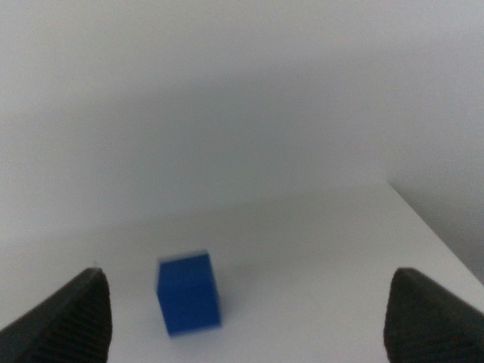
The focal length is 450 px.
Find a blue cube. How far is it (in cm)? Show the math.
Location: (188, 293)
Endpoints: (180, 258), (194, 328)
Apparent size = √((194 − 180)² + (328 − 258)²) = 71 px
True size ≈ 6.8 cm
Depth = focal length × true size / apparent size = 450 × 6.8 / 71 = 43.1 cm
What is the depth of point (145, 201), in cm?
64.3
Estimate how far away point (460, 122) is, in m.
0.615
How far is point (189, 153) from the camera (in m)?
0.620
